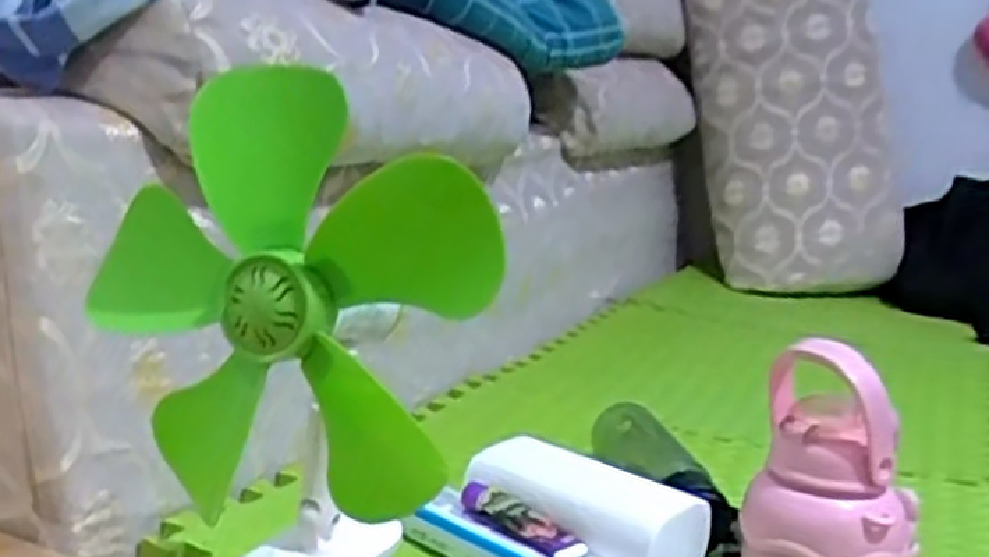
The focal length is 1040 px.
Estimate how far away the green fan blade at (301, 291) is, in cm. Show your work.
Opposite edges: (214, 76), (214, 524)
Real size: about 23.8 cm
Apparent size = 524 - 76 = 448 px
Distance from the camera = focal length * real size / apparent size = 1040 * 23.8 / 448 = 55.2 cm
